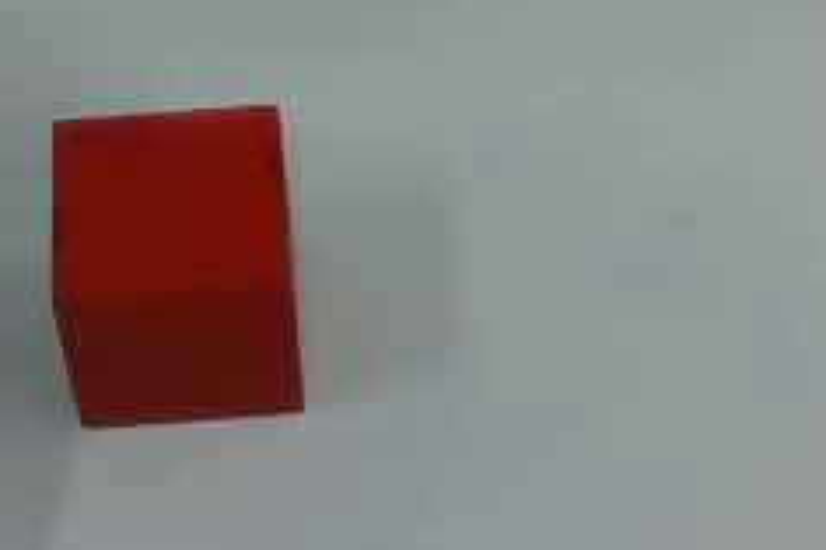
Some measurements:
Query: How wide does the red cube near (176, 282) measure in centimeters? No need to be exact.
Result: 5
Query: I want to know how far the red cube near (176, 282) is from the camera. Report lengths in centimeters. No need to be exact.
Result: 43
